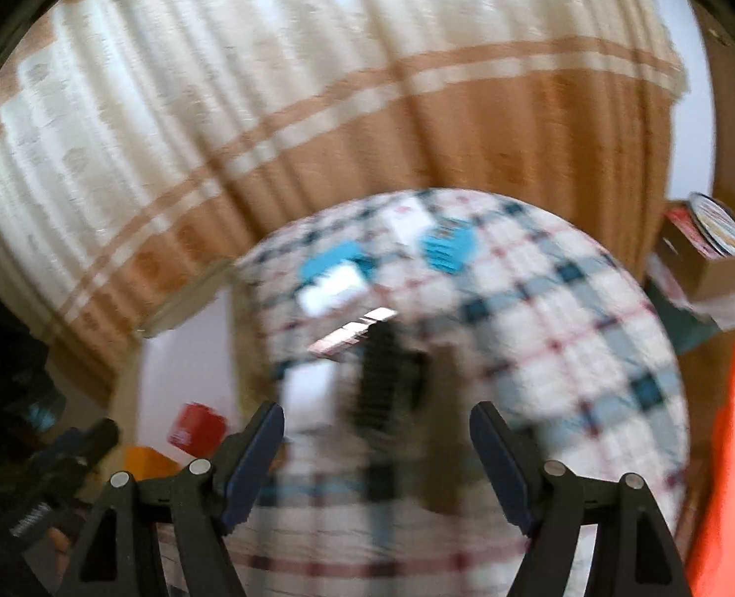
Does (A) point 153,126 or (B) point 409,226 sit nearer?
(B) point 409,226

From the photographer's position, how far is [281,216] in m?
0.52

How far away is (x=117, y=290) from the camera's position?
2.009ft

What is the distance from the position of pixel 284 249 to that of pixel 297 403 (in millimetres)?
278

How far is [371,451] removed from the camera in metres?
0.17

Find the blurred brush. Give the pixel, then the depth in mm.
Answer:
(385, 384), 157 mm

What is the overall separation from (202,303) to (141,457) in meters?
0.25

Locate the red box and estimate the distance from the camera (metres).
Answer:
(196,425), 0.188 metres

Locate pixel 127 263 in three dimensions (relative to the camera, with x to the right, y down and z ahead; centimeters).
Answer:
(-56.5, -9.6, 55.1)

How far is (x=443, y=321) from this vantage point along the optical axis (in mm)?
224

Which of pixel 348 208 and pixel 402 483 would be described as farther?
pixel 348 208

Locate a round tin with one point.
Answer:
(718, 241)

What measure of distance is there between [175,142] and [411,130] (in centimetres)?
40.6

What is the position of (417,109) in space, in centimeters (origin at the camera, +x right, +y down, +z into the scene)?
(7.6, -29.8, 40.7)

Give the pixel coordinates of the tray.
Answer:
(184, 360)

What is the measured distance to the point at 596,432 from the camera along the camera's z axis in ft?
0.37

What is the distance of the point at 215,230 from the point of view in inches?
23.23

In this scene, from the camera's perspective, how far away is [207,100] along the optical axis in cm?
37.1

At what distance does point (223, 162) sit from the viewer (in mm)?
453

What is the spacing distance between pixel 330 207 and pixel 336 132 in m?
0.13

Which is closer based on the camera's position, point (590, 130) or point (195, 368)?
point (195, 368)
